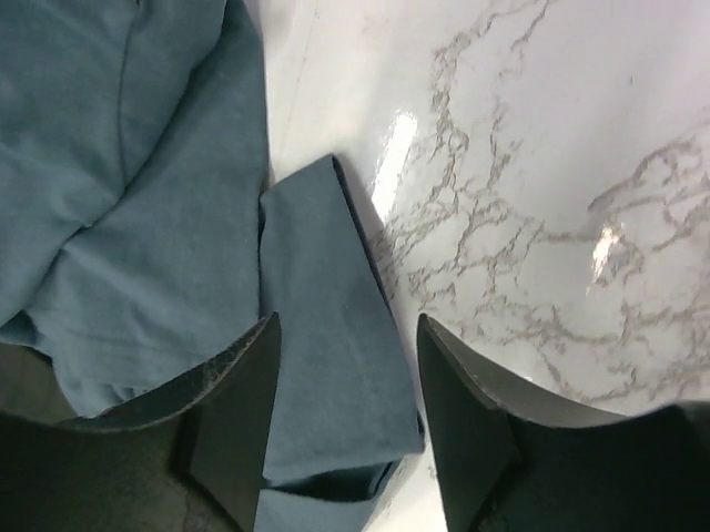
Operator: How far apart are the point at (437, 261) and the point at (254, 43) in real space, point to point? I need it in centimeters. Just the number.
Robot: 12.2
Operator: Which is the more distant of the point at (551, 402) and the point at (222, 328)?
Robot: point at (222, 328)
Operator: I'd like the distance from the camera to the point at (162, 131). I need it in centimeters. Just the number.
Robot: 19.8
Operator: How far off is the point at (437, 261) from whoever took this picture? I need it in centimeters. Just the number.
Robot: 17.4
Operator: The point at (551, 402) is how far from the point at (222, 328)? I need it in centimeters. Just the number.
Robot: 15.9
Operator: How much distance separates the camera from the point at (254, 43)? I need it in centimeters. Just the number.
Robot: 18.7
